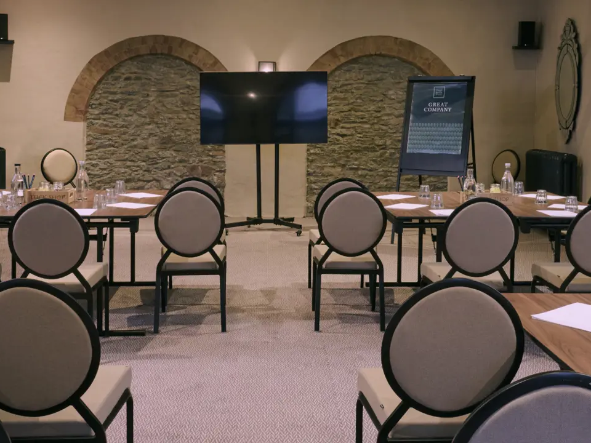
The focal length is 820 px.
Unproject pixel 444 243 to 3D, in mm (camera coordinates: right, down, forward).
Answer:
(775, 114, 4259)

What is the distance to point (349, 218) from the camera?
478 cm

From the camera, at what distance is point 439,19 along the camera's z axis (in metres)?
9.86

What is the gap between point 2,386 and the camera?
7.42 feet

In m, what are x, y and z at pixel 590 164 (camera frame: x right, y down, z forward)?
(2.99, -0.58, 8.28)

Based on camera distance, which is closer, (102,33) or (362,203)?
(362,203)

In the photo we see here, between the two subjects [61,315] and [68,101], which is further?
[68,101]

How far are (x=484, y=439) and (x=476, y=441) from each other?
0.04 ft

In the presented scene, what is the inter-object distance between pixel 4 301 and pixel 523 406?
1.44m

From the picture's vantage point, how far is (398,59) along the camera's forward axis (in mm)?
10067

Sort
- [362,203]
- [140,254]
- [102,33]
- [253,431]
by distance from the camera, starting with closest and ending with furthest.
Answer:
[253,431]
[362,203]
[140,254]
[102,33]

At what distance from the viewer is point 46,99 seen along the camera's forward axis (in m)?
9.80

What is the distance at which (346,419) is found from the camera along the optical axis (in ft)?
11.5

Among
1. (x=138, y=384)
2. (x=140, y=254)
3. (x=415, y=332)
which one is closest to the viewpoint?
(x=415, y=332)

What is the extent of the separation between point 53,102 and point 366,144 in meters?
3.86

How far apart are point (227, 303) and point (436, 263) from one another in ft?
5.17

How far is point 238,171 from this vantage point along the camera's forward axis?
10127 millimetres

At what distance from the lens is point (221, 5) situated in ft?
32.1

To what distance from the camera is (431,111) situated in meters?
8.74

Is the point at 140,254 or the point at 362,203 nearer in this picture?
the point at 362,203

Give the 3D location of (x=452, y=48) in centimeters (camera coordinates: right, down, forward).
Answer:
(189, -208, 987)

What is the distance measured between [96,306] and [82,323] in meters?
3.13

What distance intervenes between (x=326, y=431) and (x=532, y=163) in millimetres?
6778
